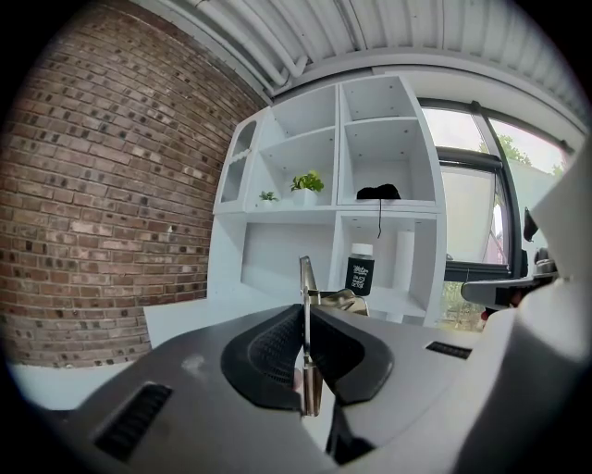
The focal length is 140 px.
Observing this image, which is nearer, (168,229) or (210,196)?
(168,229)

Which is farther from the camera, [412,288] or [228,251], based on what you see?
[228,251]

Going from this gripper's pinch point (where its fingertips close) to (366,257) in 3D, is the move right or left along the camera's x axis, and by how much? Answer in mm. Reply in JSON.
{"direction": "right", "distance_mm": 190}

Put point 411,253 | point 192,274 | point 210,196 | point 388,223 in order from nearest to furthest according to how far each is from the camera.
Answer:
point 388,223 → point 411,253 → point 192,274 → point 210,196

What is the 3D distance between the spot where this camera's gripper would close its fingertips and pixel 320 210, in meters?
0.34

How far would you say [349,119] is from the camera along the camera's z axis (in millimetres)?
490

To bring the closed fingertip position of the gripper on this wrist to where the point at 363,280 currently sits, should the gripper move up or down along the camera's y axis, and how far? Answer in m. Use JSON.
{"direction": "down", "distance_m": 0.071}

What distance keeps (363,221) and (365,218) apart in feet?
0.13

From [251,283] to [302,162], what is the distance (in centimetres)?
82.6

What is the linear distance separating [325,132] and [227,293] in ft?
3.28

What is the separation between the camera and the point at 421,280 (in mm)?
318

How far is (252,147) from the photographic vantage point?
0.60 meters

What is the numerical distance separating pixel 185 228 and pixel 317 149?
822 millimetres

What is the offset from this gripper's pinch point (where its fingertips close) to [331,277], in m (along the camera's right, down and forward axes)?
(0.084, 0.060, 0.265)

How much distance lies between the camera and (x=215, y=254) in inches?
28.97

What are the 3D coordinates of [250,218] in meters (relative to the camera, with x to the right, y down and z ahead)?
(-0.272, -0.100, 0.757)

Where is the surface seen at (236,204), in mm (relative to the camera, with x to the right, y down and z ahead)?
(-287, -150, 604)

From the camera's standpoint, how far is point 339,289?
0.40 meters

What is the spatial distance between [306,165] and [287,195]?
0.20 meters

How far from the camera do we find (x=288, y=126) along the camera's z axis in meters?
0.73

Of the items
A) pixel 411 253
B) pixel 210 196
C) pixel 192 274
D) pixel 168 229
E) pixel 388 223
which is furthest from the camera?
pixel 210 196

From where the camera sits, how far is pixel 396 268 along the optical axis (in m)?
0.54

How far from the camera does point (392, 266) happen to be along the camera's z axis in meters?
0.55

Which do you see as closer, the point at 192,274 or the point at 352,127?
the point at 352,127

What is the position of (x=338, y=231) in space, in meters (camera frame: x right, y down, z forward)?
(0.111, -0.013, 0.383)

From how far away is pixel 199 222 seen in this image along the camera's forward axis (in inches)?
29.72

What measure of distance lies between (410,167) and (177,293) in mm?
1359
